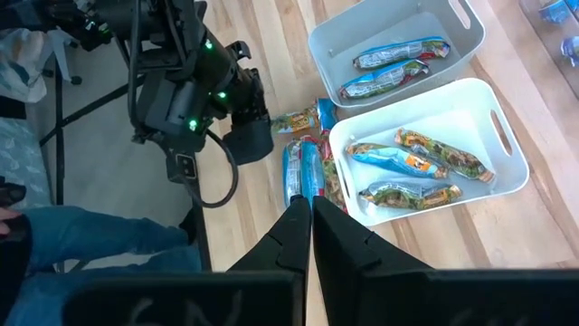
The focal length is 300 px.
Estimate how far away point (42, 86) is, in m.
2.27
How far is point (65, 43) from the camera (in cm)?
210.7
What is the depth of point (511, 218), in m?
0.36
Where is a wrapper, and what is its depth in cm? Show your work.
Location: (429, 48)
Edge pixels: (354, 61), (448, 45)
Size in pixels = sqrt((448 - 354)**2 + (61 - 45)**2) = 95 px
True size ~ 12.9 cm
Depth = focal length * true size / size in pixels = 300 * 12.9 / 95 = 40.7 cm
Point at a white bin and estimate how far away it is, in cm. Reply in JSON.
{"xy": [447, 113], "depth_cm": 40.8}
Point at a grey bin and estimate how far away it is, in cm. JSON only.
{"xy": [378, 23], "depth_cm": 44.8}
